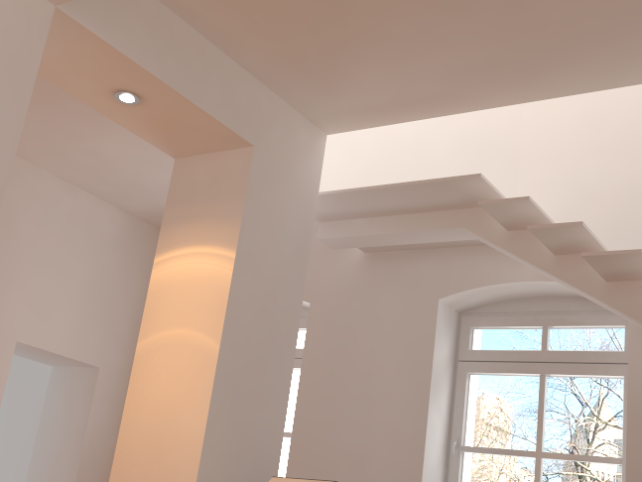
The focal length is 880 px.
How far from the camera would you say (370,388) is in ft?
20.9

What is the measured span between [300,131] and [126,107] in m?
1.17

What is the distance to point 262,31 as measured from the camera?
4666 millimetres

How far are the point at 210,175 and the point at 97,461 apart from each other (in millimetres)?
3353

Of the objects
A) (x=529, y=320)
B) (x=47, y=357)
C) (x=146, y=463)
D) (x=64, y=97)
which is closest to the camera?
(x=146, y=463)

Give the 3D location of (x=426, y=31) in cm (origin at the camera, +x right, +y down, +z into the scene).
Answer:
(53, -106, 448)

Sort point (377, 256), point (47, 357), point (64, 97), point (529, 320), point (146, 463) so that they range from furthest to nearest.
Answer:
point (47, 357) > point (377, 256) > point (529, 320) > point (64, 97) > point (146, 463)

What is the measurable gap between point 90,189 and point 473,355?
3.45 m

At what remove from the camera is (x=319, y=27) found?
15.0 ft

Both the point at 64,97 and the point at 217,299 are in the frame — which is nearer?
the point at 217,299

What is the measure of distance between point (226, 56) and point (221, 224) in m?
0.96

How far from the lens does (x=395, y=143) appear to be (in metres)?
7.01

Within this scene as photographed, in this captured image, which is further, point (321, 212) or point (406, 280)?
point (406, 280)

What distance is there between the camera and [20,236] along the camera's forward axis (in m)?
6.86

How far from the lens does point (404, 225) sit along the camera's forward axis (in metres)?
5.88

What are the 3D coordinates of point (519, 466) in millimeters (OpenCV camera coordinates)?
(1715, 1956, 7764)

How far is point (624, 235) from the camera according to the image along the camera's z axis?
5.76 metres

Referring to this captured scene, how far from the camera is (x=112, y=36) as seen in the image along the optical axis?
4.22 meters

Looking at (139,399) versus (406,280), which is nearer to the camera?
(139,399)

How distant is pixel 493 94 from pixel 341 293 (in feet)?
7.61

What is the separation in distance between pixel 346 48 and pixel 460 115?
224 centimetres

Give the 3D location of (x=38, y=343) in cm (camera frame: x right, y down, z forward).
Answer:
(-226, 82, 694)

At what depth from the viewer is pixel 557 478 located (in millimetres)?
7555
